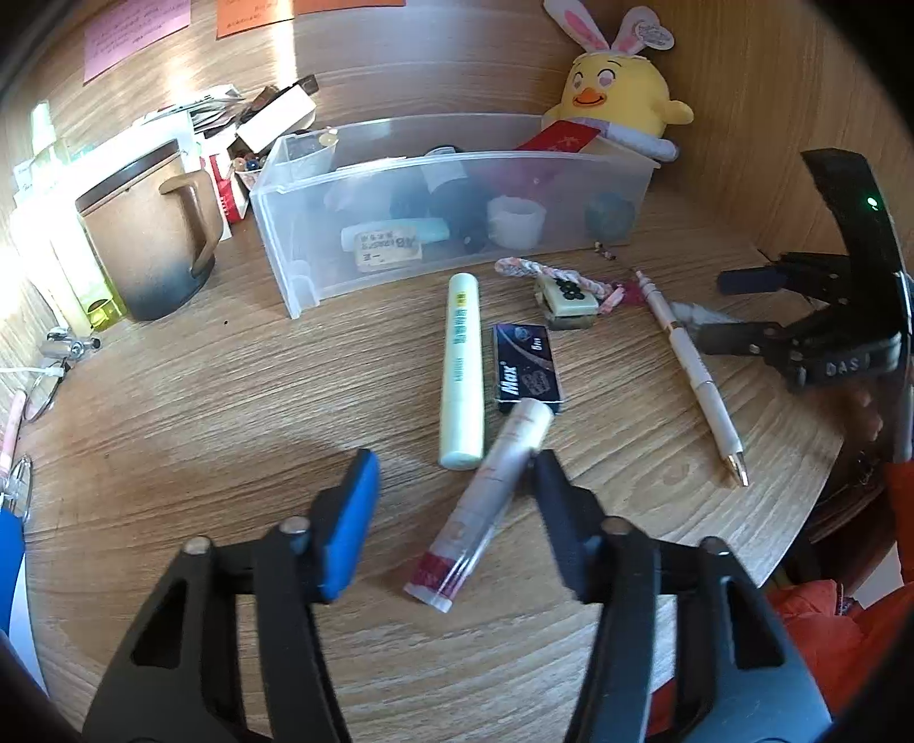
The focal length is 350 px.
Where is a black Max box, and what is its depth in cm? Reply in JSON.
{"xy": [529, 366], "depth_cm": 15.1}
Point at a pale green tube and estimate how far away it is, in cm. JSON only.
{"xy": [463, 366], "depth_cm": 14.1}
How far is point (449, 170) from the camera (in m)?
0.155
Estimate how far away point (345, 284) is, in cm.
18.7
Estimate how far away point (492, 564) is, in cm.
10.3
